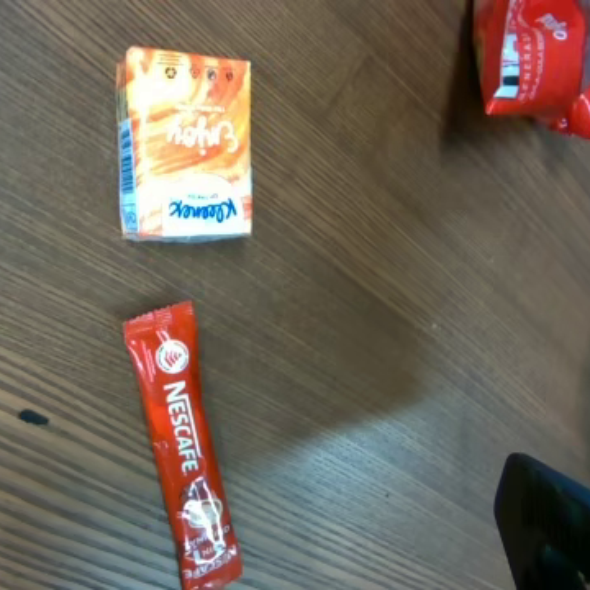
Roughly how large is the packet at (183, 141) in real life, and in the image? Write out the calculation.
Actual size ≈ 7.4 cm
Endpoints: (182, 52), (185, 239)
Size in pixels = √((185 − 182)² + (239 − 52)²) = 187 px
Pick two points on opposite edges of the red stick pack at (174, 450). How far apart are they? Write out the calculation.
Actual size ≈ 2.7 cm
Endpoints: (154, 454), (210, 443)
Size in pixels = √((210 − 154)² + (454 − 443)²) = 57 px
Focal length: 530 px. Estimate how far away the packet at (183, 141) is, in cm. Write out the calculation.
Depth = focal length × actual size ÷ size in pixels = 530 × 7.4 ÷ 187 = 21.0 cm
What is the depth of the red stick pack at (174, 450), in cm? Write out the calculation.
Depth = focal length × actual size ÷ size in pixels = 530 × 2.7 ÷ 57 = 25.1 cm
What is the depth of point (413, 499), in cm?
33.7
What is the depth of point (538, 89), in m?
0.270
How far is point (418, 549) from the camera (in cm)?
34.5
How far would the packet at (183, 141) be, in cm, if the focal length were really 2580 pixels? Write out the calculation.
Depth = focal length × actual size ÷ size in pixels = 2580 × 7.4 ÷ 187 = 102.1 cm
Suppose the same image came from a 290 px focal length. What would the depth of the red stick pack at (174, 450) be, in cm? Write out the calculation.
Depth = focal length × actual size ÷ size in pixels = 290 × 2.7 ÷ 57 = 13.7 cm
